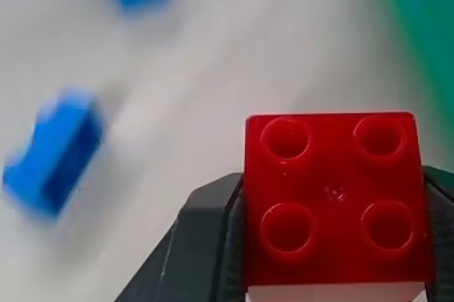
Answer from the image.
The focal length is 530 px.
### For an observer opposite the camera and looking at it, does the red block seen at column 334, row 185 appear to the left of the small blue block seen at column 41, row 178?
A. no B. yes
B.

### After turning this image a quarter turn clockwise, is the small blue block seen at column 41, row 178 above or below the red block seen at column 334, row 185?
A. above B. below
A.

